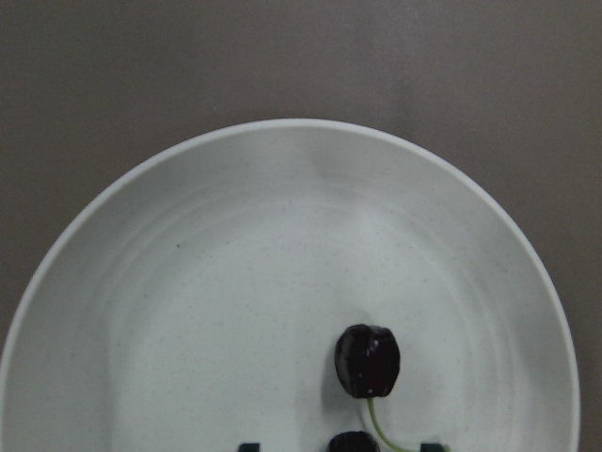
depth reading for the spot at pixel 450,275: 0.176m
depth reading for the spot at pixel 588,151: 0.192m
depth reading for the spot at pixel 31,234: 0.170m
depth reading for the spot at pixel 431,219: 0.171m
